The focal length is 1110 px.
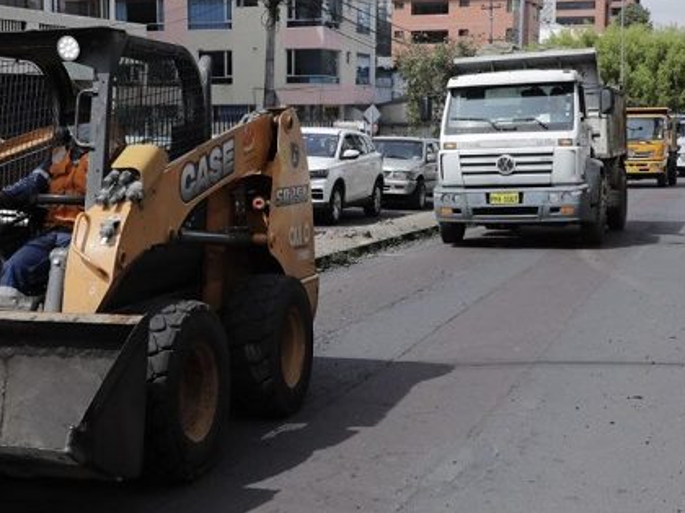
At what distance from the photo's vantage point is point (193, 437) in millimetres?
5323

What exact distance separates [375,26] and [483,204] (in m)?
51.9

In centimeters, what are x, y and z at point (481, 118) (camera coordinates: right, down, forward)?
(208, -208, 1688)

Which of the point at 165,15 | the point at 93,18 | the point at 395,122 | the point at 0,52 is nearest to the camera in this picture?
the point at 0,52

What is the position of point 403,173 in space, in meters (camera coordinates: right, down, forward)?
(1.36, -1.87, 25.20)

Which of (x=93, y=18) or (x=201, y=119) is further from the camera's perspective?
(x=93, y=18)

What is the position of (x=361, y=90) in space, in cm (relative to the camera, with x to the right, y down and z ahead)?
(105, -948, 6367)

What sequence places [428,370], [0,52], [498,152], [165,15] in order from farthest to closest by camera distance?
[165,15] > [498,152] > [428,370] > [0,52]

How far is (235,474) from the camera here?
18.4ft

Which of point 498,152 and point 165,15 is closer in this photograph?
point 498,152

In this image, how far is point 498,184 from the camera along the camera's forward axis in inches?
653

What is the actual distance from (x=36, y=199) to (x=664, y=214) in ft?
69.1

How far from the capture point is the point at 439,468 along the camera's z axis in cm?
588

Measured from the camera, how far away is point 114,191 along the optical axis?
5.22m

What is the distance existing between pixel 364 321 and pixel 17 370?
19.5ft

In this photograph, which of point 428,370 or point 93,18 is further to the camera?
point 93,18

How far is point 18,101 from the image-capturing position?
6.42 m

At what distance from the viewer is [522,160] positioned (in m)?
16.3

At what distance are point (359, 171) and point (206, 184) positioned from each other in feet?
51.9

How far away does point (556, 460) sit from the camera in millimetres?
6059

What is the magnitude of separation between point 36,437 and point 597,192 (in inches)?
540

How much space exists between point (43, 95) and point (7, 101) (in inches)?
12.1

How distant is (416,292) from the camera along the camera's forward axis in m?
12.5
